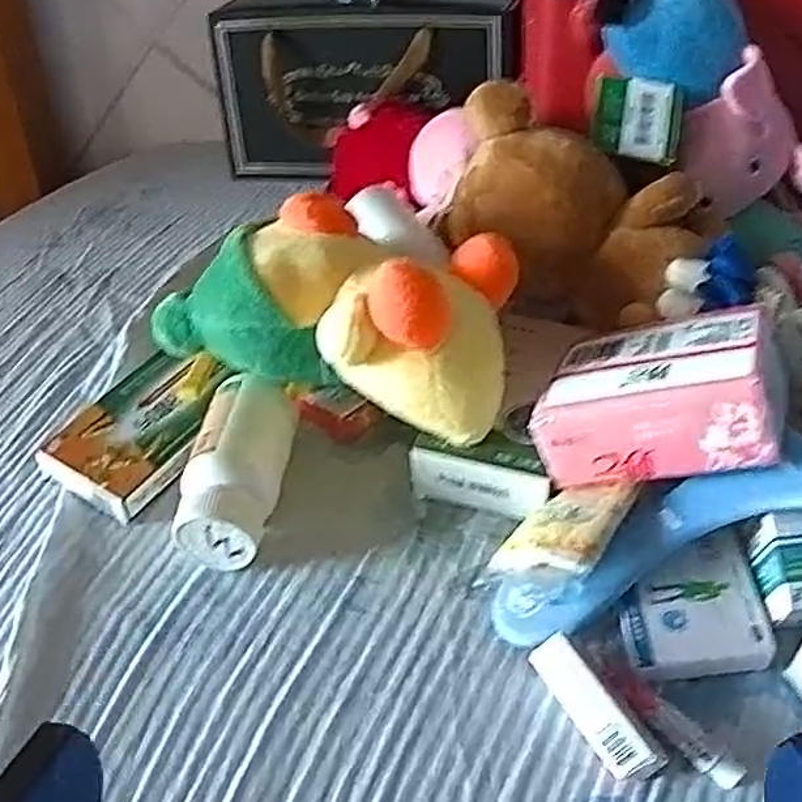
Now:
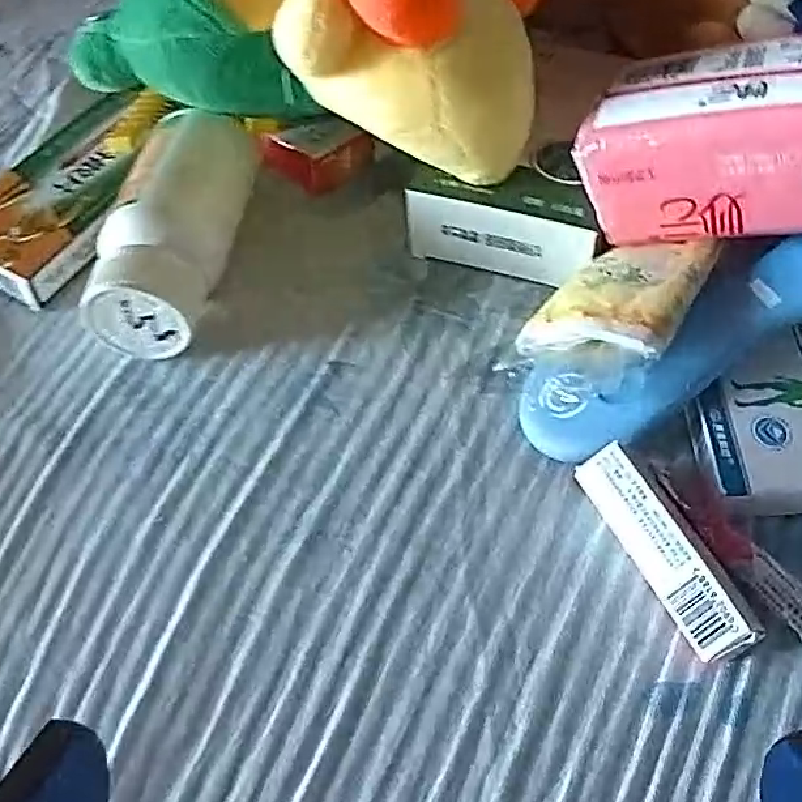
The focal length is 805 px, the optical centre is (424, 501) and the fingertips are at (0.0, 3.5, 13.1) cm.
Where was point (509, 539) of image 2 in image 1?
[487, 701]
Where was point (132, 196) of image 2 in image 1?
[210, 445]
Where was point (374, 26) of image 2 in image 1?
[391, 337]
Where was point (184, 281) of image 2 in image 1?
[251, 513]
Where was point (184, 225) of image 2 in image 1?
[249, 469]
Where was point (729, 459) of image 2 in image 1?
[642, 641]
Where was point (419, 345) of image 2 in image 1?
[421, 565]
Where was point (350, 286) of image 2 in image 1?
[370, 519]
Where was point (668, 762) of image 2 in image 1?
out of view
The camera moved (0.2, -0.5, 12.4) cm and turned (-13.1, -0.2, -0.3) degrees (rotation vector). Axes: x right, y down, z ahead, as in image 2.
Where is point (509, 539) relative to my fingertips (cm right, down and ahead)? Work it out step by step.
Same point in image 1: (487, 701)
Lens distortion: too large to triangulate
Depth by eye: about 28.9 cm
Right of the camera = (x - centre x) * depth / focal length = (509 - 424) * 28.9 / 805 = 3.1 cm
Down from the camera = (y - centre y) * depth / focal length = (539 - 501) * 28.9 / 805 = 1.4 cm
From the fingertips = (right, down, depth) - fingertips = (3.1, 1.4, 28.9) - (0.0, 3.5, 13.1) = (3.1, -2.1, 15.8) cm
Between the fingers? no
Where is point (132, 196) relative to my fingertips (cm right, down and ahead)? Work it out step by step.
Same point in image 1: (210, 445)
Lens distortion: too large to triangulate
Depth by eye: about 29.9 cm
Right of the camera: about -12.0 cm
Down from the camera: about -12.5 cm
From the fingertips = (right, down, depth) - fingertips = (-12.0, -12.5, 29.9) - (0.0, 3.5, 13.1) = (-12.0, -16.0, 16.8) cm
Between the fingers? no
